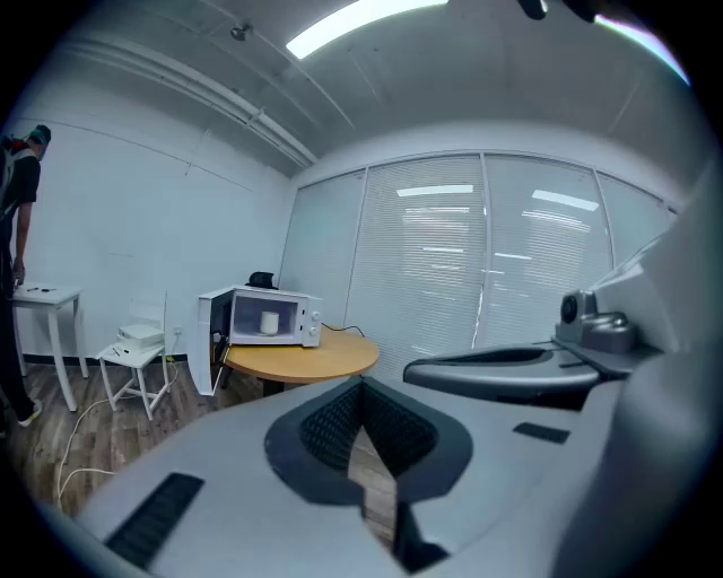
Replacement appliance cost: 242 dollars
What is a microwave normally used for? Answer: Heating food and drinks
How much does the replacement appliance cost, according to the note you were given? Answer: 242 dollars
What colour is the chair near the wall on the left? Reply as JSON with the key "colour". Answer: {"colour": "white"}
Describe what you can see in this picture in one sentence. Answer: A white microwave with its door open and a white cylindrical item inside sits on a round wooden table in a room with blinds along one wall, while a person in dark clothes stands by a white table on the left and grey gripper parts fill the foreground.
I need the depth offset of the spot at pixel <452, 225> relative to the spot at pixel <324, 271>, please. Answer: -0.61 m
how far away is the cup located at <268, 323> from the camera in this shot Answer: 0.75 m
